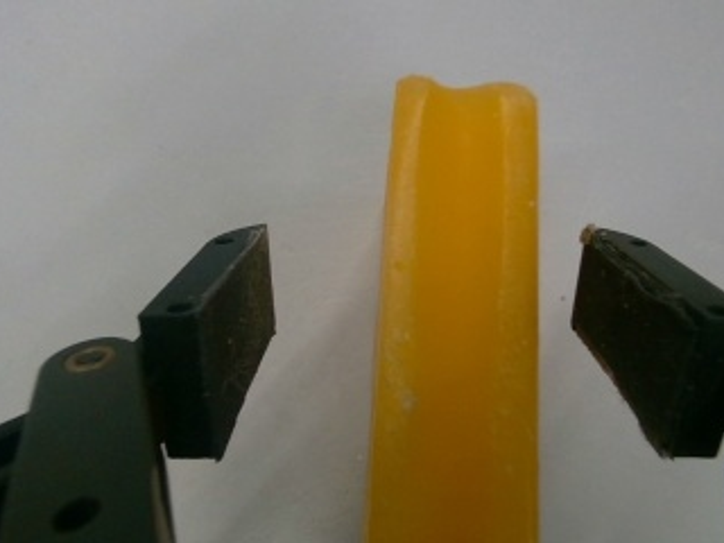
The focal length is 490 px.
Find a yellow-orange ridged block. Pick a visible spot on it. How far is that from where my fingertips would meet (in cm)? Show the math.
Where the fingertips would meet: at (415, 250), depth: about 10.8 cm
Yellow-orange ridged block: at (455, 385), depth: about 8.4 cm
Forward = object depth - fingertip depth = 8.4 - 10.8 = -2.4 cm
Right of the fingertips: about 0.6 cm
Down from the fingertips: about 2.4 cm
Straight-line distance = sqrt(forward^2 + right^2 + down^2) = sqrt((-2.4)^2 + 0.6^2 + 2.4^2) = 3.4 cm
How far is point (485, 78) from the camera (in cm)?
17.2
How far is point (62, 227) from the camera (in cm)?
15.7
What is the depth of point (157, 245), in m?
0.16
